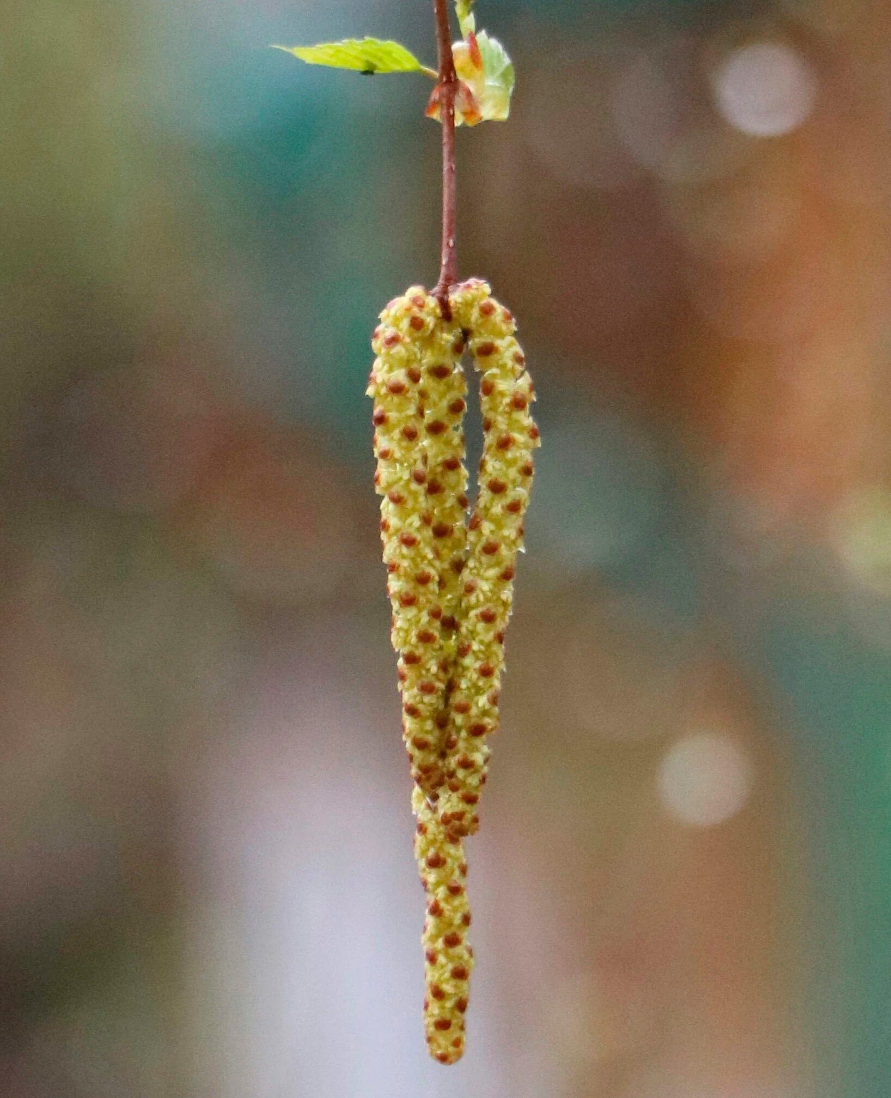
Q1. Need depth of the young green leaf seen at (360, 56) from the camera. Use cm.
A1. 11.6 cm.

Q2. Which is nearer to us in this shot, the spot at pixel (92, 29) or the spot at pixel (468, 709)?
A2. The spot at pixel (468, 709).

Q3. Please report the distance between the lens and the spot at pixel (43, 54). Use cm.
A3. 17.2 cm.

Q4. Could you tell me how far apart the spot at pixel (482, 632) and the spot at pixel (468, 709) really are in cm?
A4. 0.6 cm.

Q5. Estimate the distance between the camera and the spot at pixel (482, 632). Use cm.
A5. 11.7 cm.

